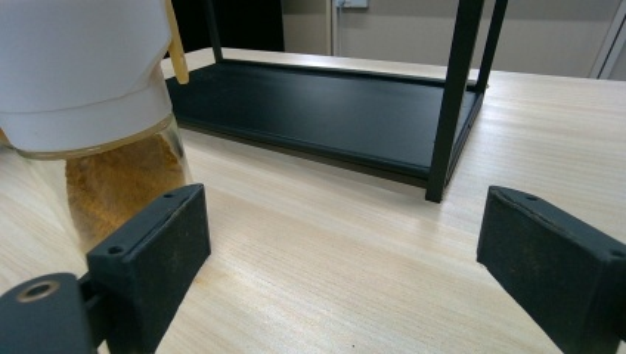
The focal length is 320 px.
- If I'm looking through this camera, how far away is pixel (43, 74)?
A: 0.261 meters
B: 0.541 meters
C: 0.061 meters
D: 0.126 meters
- D
- how far away is pixel (55, 117) from the camera in this shot
A: 0.260 meters
B: 0.135 meters
- B
- depth of pixel (127, 196)
A: 0.048 meters
B: 0.162 meters
C: 0.088 meters
- B
- What is the distance between pixel (449, 298) and pixel (43, 74), measured point to point?
A: 0.220 meters
B: 0.356 meters
C: 0.136 meters
- A
- Along the viewing direction, how far away is pixel (449, 298)?
A: 0.180 meters
B: 0.102 meters
- A
- Which lies at a shorter distance from the camera: pixel (129, 280) or pixel (458, 247)?
A: pixel (129, 280)
B: pixel (458, 247)
- A
- If I'm looking through this camera, how far away is pixel (459, 102)?
A: 0.667 meters
B: 0.379 meters
C: 0.215 meters
- C
